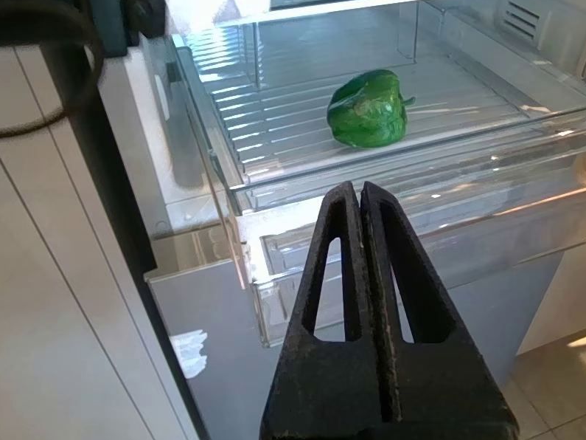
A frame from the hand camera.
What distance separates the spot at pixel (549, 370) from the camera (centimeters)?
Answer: Close to 123.1 centimeters.
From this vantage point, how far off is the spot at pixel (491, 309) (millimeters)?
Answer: The spot at pixel (491, 309) sits about 790 millimeters away.
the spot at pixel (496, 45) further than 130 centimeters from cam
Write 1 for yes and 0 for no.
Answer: 0
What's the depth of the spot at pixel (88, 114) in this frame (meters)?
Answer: Around 0.473 meters.
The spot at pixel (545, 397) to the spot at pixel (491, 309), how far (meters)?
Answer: About 0.574 meters, straight-line.
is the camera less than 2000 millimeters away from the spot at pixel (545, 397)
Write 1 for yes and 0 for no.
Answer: 1
